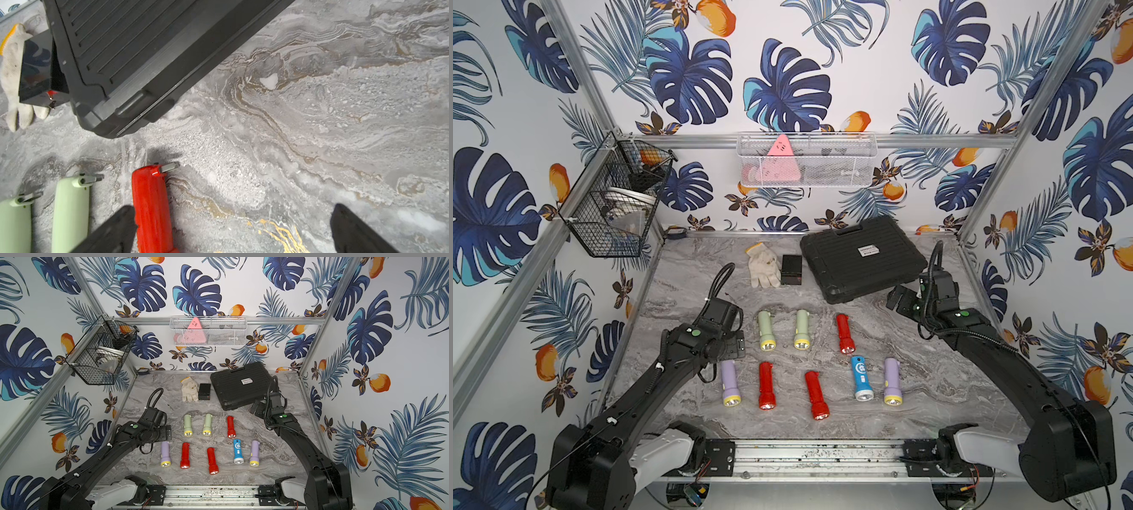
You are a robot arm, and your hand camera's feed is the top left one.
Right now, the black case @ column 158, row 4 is 204 millimeters from the gripper tips.
